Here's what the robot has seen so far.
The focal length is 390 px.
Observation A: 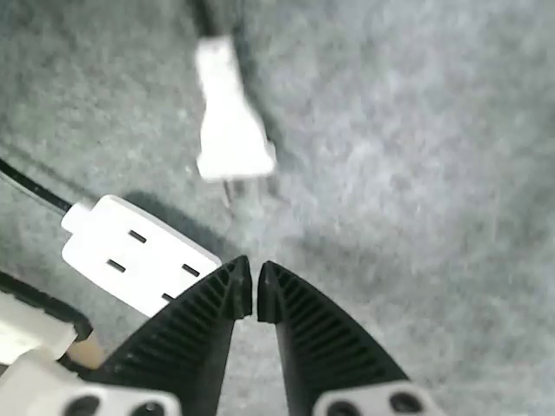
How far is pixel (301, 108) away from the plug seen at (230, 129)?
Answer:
2.4 cm
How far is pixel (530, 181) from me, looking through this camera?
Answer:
11.7 cm
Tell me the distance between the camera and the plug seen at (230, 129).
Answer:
12.4 cm
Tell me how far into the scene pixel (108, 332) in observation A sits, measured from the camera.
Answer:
20.1 cm
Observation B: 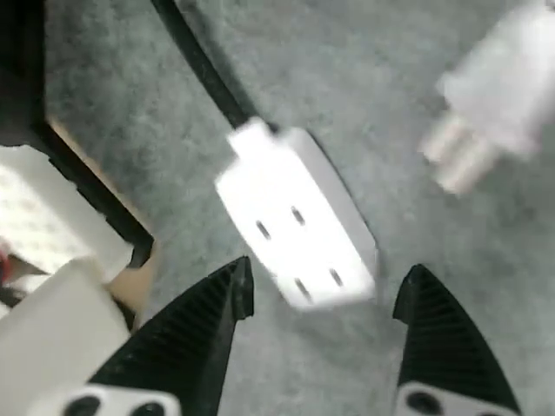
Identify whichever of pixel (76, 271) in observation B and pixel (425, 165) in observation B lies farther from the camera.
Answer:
Pixel (76, 271) in observation B
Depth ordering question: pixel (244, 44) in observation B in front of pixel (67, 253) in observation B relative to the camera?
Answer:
Yes
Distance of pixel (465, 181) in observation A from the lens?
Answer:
12.1 cm
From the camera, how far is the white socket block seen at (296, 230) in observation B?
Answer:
12.0 cm
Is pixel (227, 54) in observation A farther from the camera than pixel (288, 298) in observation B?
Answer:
No
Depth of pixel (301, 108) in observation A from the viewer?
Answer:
11.7 cm
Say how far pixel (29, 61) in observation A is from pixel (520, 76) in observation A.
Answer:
14.4 cm
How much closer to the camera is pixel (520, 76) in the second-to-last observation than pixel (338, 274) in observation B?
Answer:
2.1 cm
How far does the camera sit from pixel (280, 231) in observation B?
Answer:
12.3 cm
